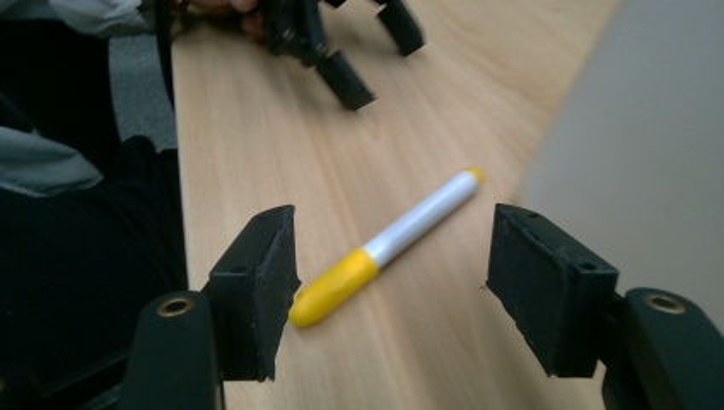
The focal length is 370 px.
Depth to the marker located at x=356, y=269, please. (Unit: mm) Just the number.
179
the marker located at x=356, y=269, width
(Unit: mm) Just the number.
14
